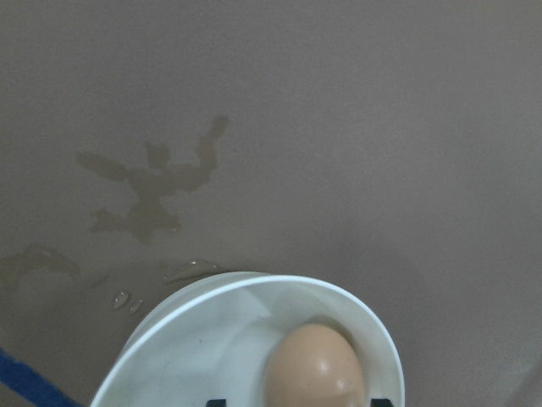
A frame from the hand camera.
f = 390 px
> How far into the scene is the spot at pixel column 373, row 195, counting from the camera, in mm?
199
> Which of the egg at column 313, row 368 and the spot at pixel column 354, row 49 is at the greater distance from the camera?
spot at pixel column 354, row 49
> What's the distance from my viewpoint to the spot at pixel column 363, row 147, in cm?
19.3
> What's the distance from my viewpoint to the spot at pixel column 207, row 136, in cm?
16.5
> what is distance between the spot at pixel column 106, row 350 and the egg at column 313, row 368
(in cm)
8.4
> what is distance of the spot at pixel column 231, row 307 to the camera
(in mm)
175
